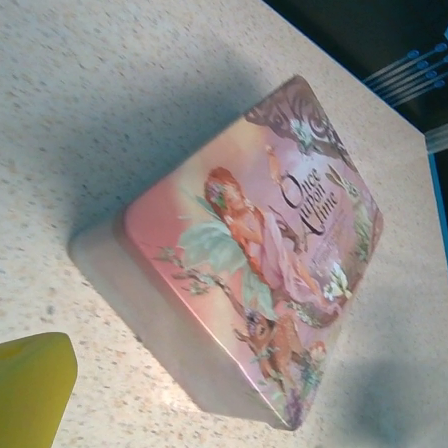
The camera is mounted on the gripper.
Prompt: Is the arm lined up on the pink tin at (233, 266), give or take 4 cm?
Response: No.

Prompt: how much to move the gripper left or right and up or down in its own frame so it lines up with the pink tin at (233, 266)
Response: Left: 21 mm and down: 69 mm.

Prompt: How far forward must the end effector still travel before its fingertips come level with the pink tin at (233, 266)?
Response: Approximately 134 mm.

